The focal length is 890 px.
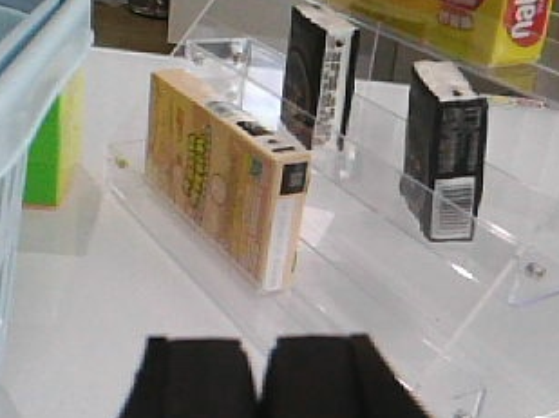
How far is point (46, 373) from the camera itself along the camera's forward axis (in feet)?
1.391

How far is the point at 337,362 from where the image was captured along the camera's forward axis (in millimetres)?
108

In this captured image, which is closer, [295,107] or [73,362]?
[73,362]

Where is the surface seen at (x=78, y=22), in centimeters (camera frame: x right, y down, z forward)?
(-7.2, -6.7, 31.5)

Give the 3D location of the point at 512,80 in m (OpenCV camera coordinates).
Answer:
(0.120, -0.066, 0.462)

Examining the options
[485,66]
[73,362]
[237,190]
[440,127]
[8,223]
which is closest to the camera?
[8,223]

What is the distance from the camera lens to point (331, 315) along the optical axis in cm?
50.1

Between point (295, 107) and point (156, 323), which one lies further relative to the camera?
point (295, 107)

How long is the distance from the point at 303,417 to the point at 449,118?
31.6cm

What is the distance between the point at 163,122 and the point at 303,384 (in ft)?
1.576

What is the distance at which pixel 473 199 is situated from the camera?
42.4cm

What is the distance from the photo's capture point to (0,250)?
0.344 meters

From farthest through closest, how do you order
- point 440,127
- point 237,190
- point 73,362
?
1. point 237,190
2. point 73,362
3. point 440,127

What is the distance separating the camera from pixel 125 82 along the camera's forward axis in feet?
2.680

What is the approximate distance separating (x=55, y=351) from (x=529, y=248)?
230 millimetres

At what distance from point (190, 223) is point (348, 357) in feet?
1.489

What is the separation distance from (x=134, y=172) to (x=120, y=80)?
9.39 inches

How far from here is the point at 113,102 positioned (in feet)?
2.504

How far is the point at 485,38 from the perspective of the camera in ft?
1.501

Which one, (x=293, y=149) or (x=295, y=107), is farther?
(x=295, y=107)

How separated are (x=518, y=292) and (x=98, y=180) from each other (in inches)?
13.22

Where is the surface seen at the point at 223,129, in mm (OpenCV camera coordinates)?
(-32, -46, 508)

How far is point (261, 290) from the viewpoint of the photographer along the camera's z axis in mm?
501
